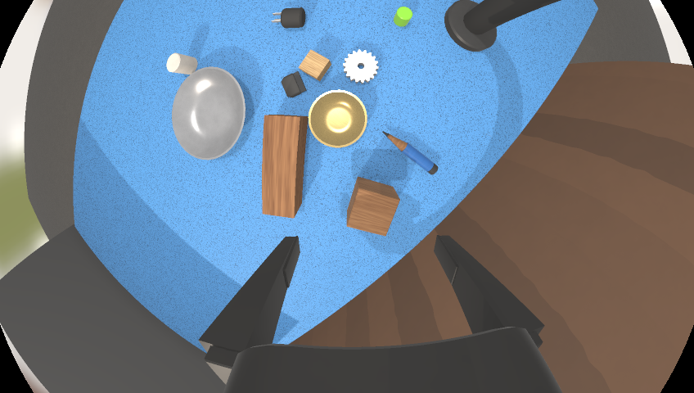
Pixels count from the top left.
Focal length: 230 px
Left or right: which way must the jaws travel to line up with the block at column 315, row 65?
I'm going with left.
How far apart are the jaw tips and the gear?
approx 0.267 m
Does the hand have to go higher or lower in its camera image to point at the bowl at column 337, row 119?
Move the hand up.
My fingers vs the plug at column 293, row 84: how far apart, left to right?
Should be 0.092 m to the left.
Calculate the tool-frame translation, excluding approach, that aligns the gripper with the block at column 283, row 164.
You'd go 0.098 m to the left and 0.003 m up.
What's the forward offset of the bowl at column 337, row 119 from the fingertips along the tool axis?
That'd be 0.239 m.
Is the closest approach of the TCP's axis to the marker within 0.05 m?
No
